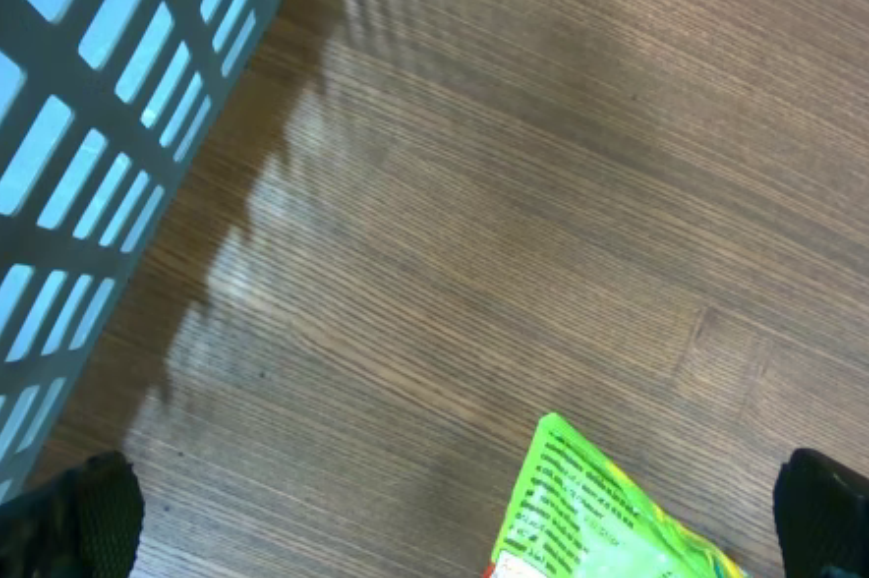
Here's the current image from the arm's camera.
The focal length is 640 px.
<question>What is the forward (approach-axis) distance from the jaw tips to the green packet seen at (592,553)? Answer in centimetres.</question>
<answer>about 10.3 centimetres</answer>
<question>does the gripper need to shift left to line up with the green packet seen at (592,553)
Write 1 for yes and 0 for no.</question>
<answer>0</answer>
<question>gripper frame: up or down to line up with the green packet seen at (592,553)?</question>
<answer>down</answer>
